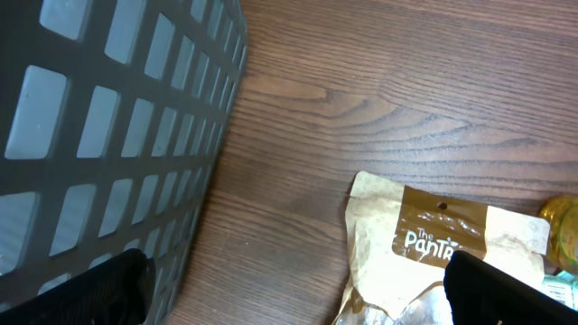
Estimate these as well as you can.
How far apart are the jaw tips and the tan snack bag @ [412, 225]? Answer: 17.7 cm.
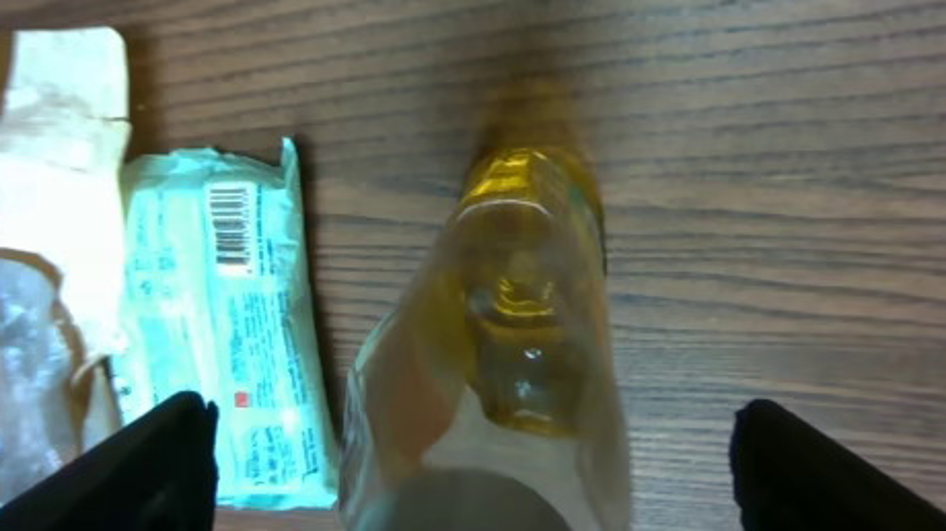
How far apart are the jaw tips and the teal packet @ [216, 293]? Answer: 14.5 cm.
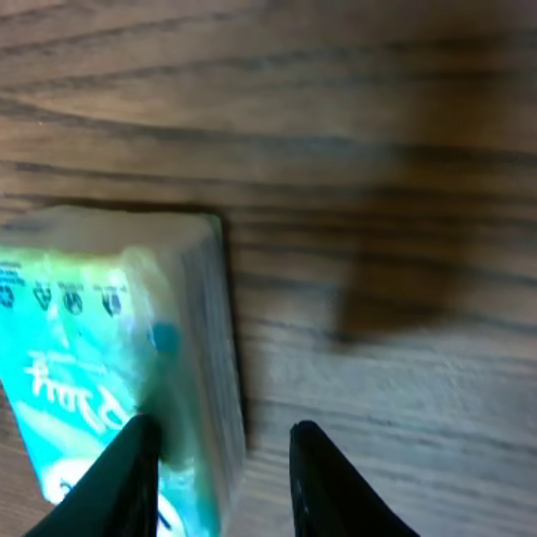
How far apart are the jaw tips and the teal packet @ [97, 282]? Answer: 4.2 cm.
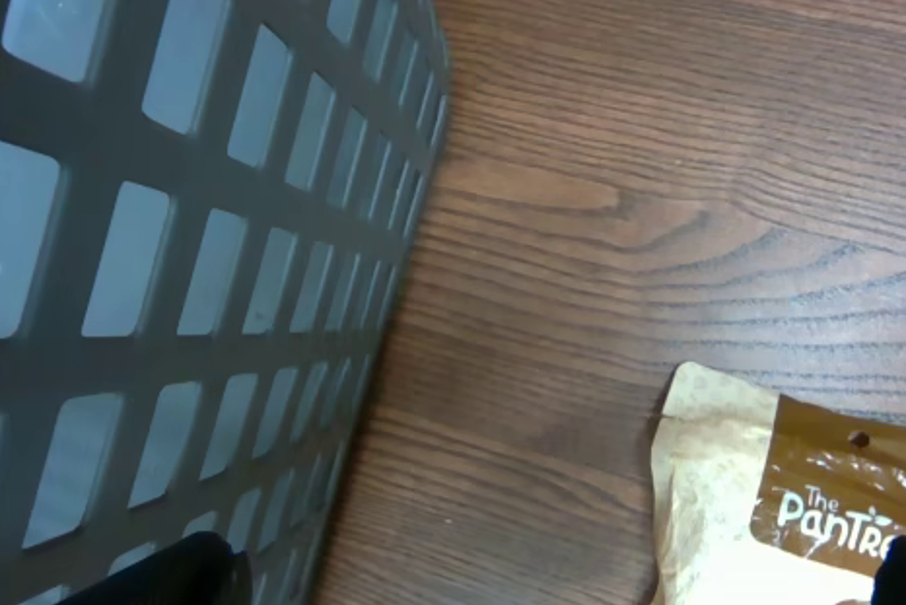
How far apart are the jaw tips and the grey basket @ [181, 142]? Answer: 9.6 cm.
